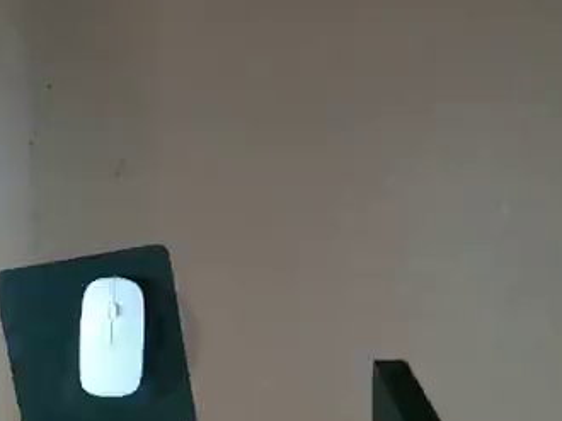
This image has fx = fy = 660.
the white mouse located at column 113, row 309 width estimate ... 5.8 centimetres.
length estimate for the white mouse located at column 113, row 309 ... 11.0 centimetres.
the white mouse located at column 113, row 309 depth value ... 59.3 centimetres.
